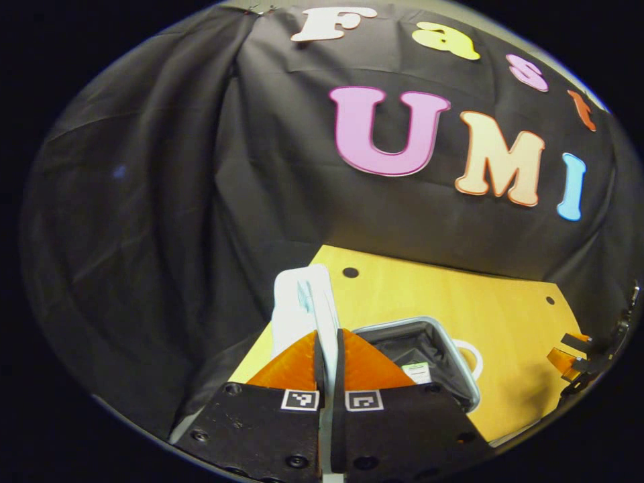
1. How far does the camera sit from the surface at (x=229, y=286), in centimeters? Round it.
The depth is 82 cm.
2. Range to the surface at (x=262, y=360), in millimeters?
Roughly 371 mm.
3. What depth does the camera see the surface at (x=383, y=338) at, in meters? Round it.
0.40 m.
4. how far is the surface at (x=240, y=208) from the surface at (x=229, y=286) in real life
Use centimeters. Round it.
36 cm
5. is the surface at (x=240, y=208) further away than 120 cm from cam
no
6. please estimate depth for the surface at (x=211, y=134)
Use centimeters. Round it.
About 57 cm.
